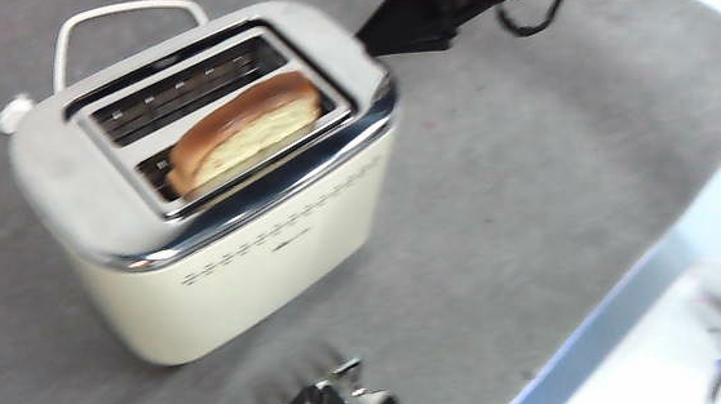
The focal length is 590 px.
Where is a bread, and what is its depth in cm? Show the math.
Position in the image: (279, 105)
Edge pixels: (172, 167), (314, 86)
Size in pixels = √((314 − 172)² + (167 − 86)²) = 163 px
Real size ≈ 10.2 cm
Depth = focal length × real size ÷ size in pixels = 590 × 10.2 ÷ 163 = 36.9 cm
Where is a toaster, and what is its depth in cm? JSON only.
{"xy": [185, 271], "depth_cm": 35.7}
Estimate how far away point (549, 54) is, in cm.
70.9
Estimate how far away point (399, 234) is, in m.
0.571
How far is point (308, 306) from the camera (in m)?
0.528
